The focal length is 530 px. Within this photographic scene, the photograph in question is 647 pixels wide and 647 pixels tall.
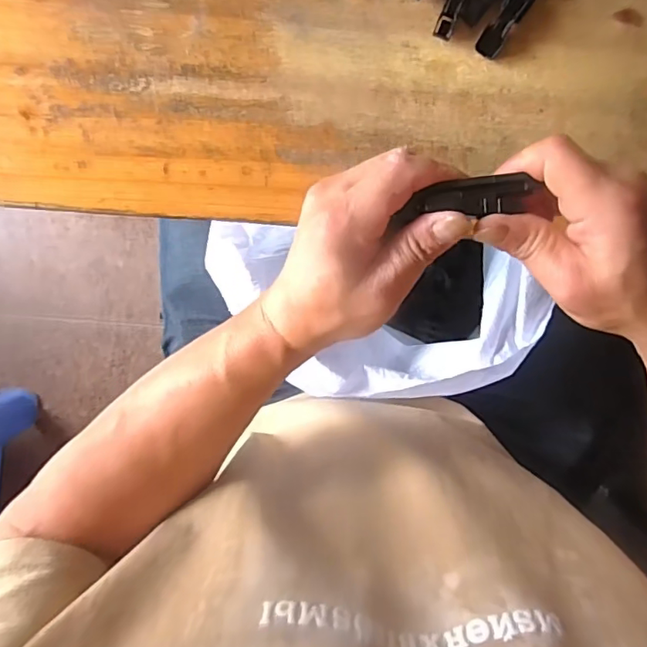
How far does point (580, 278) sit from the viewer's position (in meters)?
0.24

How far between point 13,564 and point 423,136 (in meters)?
0.34

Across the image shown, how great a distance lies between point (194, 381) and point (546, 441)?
13.29 inches

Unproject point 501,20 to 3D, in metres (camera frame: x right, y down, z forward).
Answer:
(0.125, -0.213, 0.336)

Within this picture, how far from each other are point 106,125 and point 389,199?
9.13 inches

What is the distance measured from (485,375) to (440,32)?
0.28m

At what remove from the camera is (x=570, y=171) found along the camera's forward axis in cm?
22.7

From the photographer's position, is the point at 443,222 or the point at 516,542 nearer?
the point at 443,222

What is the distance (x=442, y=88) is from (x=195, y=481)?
1.000ft

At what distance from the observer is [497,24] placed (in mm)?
337

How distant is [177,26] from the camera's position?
359 millimetres

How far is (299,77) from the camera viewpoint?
0.36 meters

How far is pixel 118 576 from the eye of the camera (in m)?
0.28

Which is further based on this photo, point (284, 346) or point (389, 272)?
point (284, 346)

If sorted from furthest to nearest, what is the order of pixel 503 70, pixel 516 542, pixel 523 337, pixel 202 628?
pixel 523 337, pixel 503 70, pixel 516 542, pixel 202 628

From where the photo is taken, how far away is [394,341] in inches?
22.38

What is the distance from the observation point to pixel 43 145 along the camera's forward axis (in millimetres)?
371

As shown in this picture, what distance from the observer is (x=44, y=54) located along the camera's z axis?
0.37m

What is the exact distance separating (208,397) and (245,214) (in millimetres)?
129

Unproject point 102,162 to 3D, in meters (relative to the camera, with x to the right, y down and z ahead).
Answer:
(-0.149, -0.113, 0.373)

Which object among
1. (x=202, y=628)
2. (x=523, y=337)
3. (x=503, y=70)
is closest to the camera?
(x=202, y=628)

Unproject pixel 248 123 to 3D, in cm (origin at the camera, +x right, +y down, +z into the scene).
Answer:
(-5.0, -14.0, 36.2)

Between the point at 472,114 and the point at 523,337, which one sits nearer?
the point at 472,114
